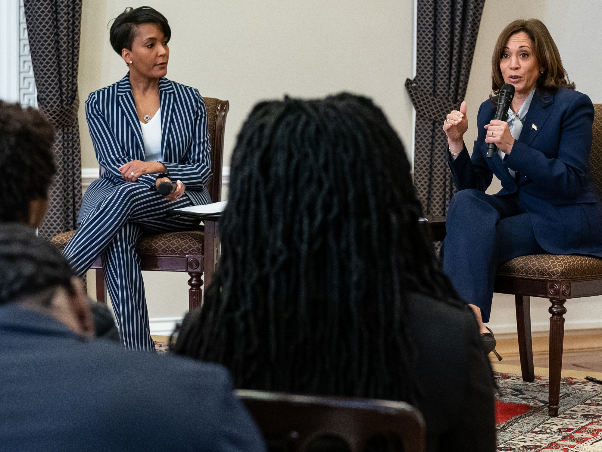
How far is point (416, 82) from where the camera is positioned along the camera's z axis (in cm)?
858

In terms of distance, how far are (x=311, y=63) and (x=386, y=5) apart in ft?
1.90

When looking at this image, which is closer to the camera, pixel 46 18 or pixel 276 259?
pixel 276 259

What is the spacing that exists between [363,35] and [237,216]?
6.68m

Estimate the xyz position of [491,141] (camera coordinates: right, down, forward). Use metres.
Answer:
(0.62, -0.28, 5.34)

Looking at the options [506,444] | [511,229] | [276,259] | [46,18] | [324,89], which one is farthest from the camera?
[324,89]

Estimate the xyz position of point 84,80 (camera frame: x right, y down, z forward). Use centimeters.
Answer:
(-101, -68, 754)

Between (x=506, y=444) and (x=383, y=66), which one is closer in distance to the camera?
(x=506, y=444)

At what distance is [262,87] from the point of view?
8.17 meters

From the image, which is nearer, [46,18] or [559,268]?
[559,268]

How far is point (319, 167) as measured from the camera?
185 centimetres

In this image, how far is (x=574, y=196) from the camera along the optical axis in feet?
18.2

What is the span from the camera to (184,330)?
6.74 feet

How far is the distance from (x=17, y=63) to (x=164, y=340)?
140 cm

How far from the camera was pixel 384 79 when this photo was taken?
862 cm

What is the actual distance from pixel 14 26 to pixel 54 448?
241 inches

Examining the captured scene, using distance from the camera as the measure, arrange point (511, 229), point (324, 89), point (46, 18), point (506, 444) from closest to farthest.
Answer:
point (506, 444) < point (511, 229) < point (46, 18) < point (324, 89)

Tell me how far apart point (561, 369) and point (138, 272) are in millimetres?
1593

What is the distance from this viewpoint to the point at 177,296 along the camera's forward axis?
8015 millimetres

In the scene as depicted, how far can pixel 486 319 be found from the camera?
5288 millimetres

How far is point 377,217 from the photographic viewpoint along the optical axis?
6.09ft

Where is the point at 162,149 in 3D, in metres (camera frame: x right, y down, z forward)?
(-0.53, -0.29, 6.17)

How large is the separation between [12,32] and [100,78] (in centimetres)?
54
